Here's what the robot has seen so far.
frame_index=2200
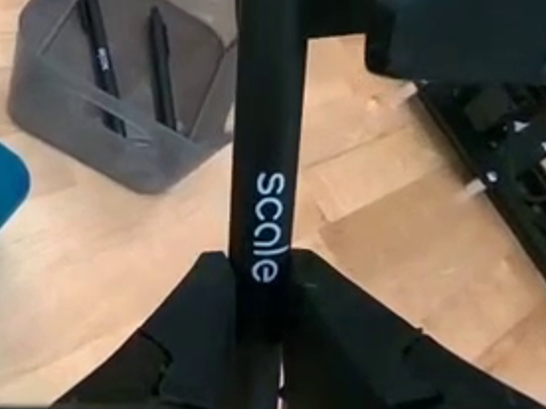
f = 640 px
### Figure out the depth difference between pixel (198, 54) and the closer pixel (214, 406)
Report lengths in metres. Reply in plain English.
0.441 m.

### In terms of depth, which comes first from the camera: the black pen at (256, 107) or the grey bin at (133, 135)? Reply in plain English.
I'd say the black pen.

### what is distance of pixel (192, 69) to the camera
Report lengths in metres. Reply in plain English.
It's roughly 0.493 m from the lens.

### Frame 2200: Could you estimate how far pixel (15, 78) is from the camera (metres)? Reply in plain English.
That's 0.361 m.

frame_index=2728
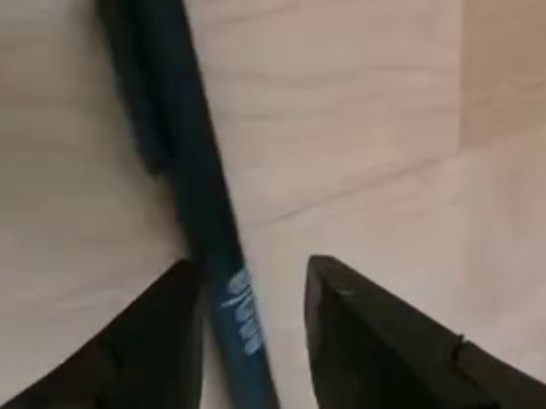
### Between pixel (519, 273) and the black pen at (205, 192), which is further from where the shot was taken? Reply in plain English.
The farther one is pixel (519, 273).

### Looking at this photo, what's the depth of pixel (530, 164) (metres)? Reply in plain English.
The depth is 0.168 m.

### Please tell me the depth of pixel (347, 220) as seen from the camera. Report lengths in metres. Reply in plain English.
Estimated at 0.140 m.

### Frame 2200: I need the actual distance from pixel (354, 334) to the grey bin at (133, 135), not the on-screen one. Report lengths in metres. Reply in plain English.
About 0.310 m apart.

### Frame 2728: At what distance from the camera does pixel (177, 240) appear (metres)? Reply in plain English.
Approximately 0.117 m.

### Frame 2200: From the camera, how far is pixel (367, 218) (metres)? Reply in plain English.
Its depth is about 0.527 m.

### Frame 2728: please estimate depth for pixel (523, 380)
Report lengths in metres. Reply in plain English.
0.067 m.

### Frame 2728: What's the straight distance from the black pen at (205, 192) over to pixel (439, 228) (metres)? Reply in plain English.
0.069 m

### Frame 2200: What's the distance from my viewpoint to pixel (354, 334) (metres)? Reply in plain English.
It's roughly 0.075 m from the lens.

